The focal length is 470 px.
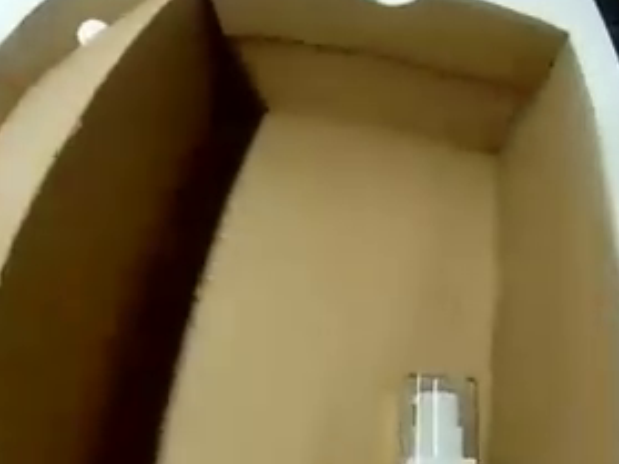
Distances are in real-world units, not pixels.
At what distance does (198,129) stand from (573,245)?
16.1cm

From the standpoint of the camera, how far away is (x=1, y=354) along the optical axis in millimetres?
97

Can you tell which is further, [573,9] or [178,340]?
[573,9]

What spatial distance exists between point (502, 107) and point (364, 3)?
82mm

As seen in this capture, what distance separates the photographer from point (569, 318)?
123 millimetres

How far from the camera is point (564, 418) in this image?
109mm

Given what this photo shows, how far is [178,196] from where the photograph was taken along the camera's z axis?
0.647 feet

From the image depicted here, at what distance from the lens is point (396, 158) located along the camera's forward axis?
9.09 inches

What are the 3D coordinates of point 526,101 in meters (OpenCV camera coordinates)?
(0.097, -0.068, 0.199)

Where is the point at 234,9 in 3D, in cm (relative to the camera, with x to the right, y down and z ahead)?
(-3.4, -10.0, 18.8)

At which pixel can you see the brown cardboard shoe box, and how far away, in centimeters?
[364,225], 20.8 centimeters

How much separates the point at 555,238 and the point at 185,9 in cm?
16.4

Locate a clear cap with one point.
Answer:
(422, 411)

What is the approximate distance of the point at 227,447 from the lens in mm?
155

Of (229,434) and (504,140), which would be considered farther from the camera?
(504,140)

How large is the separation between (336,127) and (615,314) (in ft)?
0.558

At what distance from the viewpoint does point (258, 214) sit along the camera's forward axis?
0.209m

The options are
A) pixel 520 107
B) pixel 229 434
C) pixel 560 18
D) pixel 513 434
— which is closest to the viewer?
pixel 513 434

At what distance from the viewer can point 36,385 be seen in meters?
0.110
